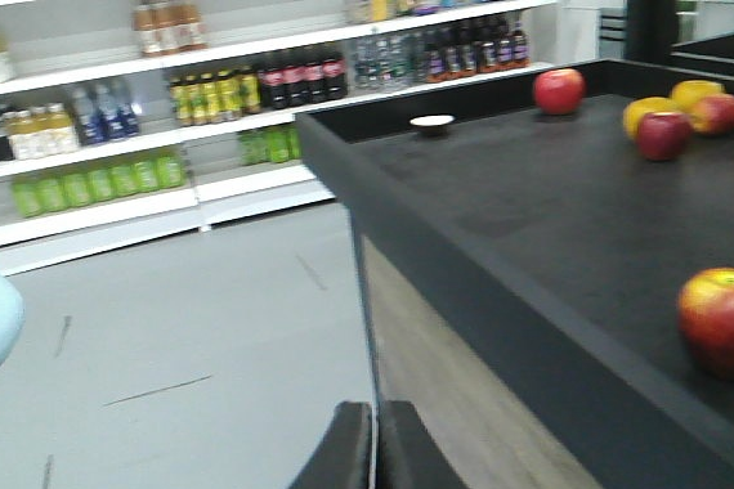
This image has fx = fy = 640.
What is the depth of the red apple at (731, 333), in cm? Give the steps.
Physical span ~ 8.7 cm
Opposite edges: (731, 268), (731, 378)
Span in the image = 378 - 268 = 110 px
Distance from the camera = focal length * physical span / span in the image = 640 * 8.7 / 110 = 50.6 cm
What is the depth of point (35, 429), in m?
1.739
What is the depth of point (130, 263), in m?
2.685
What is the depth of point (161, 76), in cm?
297.3
